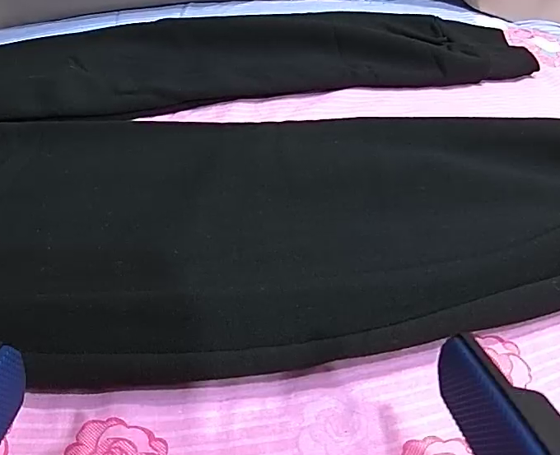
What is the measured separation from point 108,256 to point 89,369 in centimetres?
5.8

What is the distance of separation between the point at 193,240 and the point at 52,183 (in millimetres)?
93

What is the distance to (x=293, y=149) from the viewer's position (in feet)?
0.884

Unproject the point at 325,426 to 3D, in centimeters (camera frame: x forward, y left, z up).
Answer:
(15.9, -1.6, -6.6)

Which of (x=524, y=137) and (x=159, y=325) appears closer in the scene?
(x=159, y=325)

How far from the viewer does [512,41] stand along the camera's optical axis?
18.93 inches

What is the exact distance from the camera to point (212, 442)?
15.2 centimetres

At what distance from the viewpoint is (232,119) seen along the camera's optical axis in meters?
0.326

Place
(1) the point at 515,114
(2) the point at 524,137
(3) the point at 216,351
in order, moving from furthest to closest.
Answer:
(1) the point at 515,114, (2) the point at 524,137, (3) the point at 216,351

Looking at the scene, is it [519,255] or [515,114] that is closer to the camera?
[519,255]

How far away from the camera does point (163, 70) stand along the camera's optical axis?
1.182 ft

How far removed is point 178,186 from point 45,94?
0.486ft

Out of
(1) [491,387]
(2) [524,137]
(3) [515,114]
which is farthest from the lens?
(3) [515,114]

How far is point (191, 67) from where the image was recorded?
36.5 centimetres

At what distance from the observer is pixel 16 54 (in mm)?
382

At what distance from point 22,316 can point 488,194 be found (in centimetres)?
21.9

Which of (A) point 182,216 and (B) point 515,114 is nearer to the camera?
(A) point 182,216

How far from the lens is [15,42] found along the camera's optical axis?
418 mm

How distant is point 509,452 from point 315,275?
0.403 feet

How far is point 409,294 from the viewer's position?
0.192m

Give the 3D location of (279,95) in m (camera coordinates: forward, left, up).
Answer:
(0.354, 0.000, 0.095)

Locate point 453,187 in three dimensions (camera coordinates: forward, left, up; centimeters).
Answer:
(24.3, -8.7, 1.9)

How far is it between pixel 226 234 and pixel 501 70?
314 millimetres
